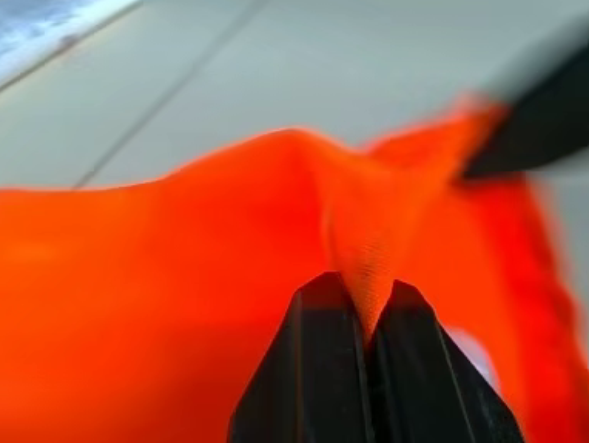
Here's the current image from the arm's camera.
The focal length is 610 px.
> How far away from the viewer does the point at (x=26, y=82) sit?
approx. 297 millimeters
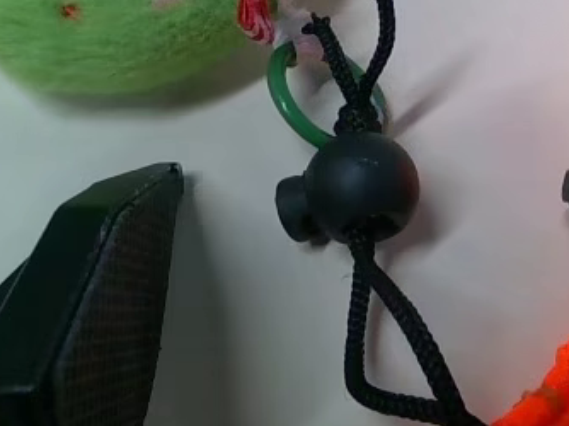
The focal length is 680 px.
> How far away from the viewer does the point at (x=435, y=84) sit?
approx. 119 millimeters
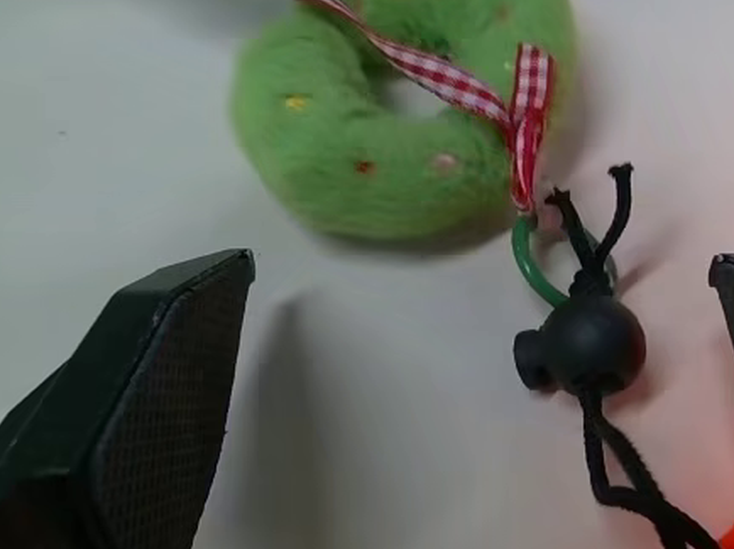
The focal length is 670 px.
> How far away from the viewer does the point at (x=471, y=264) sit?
approx. 125 millimeters
